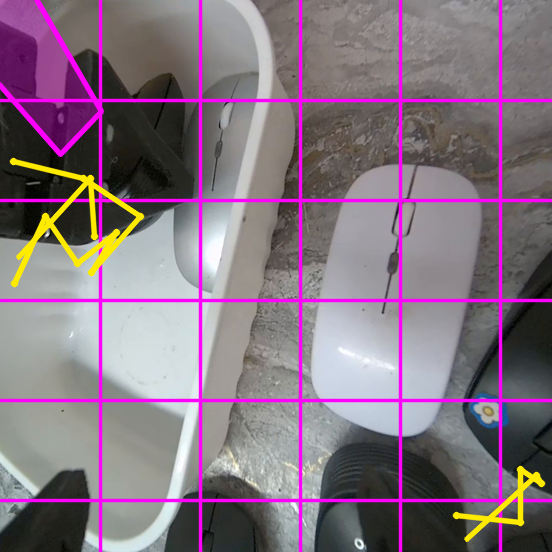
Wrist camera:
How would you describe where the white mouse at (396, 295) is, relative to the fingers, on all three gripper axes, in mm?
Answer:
right: 69 millimeters / up: 9 millimeters / forward: 75 millimeters
